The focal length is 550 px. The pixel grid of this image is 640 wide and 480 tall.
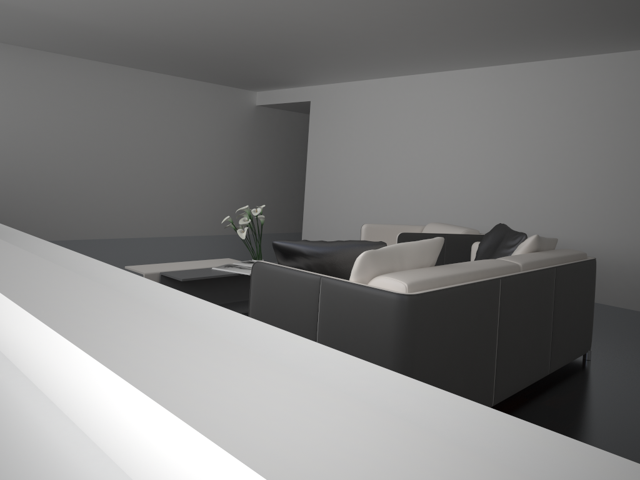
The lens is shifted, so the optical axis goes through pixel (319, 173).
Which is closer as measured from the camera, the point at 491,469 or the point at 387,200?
the point at 491,469

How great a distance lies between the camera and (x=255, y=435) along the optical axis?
314 mm

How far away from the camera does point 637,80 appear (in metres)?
5.32

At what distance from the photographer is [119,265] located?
5.90 m

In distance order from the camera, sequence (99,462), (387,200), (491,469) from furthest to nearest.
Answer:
1. (387,200)
2. (99,462)
3. (491,469)

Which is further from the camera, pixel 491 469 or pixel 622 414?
pixel 622 414

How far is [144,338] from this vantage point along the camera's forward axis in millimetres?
477

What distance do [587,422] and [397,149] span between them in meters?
5.01

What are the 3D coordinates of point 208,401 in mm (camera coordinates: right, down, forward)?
(-72, 147, 355)

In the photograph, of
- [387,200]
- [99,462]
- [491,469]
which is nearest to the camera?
[491,469]

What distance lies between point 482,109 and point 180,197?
480cm

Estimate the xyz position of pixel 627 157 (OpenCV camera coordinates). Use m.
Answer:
(2.99, -0.16, 5.35)

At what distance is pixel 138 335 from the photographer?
0.48 m

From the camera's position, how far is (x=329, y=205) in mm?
8243

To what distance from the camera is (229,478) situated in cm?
29

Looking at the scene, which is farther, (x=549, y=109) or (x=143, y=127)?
(x=143, y=127)

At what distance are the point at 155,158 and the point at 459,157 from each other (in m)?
4.53

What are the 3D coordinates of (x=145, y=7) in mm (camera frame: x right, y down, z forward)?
(-1572, -1495, 4952)

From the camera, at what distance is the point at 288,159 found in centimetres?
1023

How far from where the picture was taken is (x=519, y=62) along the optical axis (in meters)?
6.18

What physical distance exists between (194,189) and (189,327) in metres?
8.57

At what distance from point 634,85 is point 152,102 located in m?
6.32

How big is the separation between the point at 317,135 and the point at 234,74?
156cm
